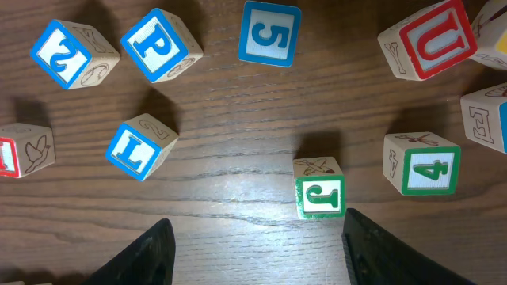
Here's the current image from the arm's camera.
If the wrist rolled 180 degrees so the camera is upside down, would the block at (272, 20) show up to the left or right of the blue-framed cube at (73, 52)? left
To slide the blue-framed cube at (73, 52) away from the block at (272, 20), which way do I push it, left or right, from the camera's view? left
